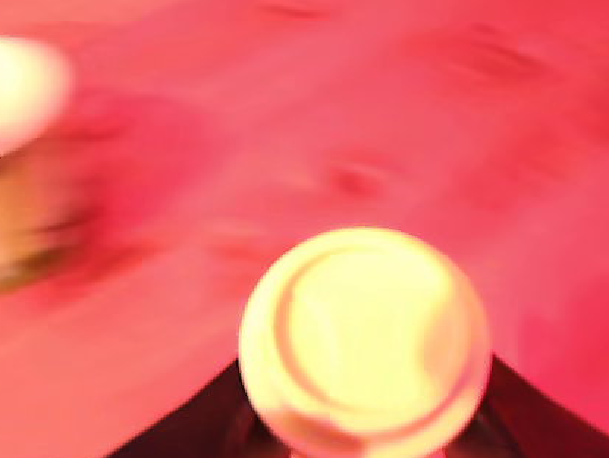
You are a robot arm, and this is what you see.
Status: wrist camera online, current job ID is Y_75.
Operator: What is the range offset of the spot at pixel column 43, row 237 behind the spot at pixel column 307, row 254? In millimeters, please.
Robot: ~219 millimetres
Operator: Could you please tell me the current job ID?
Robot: The current job ID is Y_75.
Operator: Tell me how far into the scene the spot at pixel column 420, row 226 sits, measured from the camera. In millimeters, please.
Robot: ~318 millimetres
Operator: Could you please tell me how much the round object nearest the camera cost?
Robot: I'm sorry, but I can't tell its price from a photo.
Operator: I'd like the distance from the camera to the spot at pixel column 382, row 103. In millimeters, please.
Robot: ~376 millimetres
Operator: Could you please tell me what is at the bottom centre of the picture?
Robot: It is a round, pale yellow object with a raised rim, though I can't be sure exactly what it is.
Operator: What's the depth of the point located at column 364, row 344 in this frame? In millimeters, please.
Robot: ~87 millimetres
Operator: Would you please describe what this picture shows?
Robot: The picture shows a blurry, strongly red-tinted close-up of a round, pale yellow object in front of a reddish surface, with part of another pale-topped object at the left edge and dark shapes along the bottom.
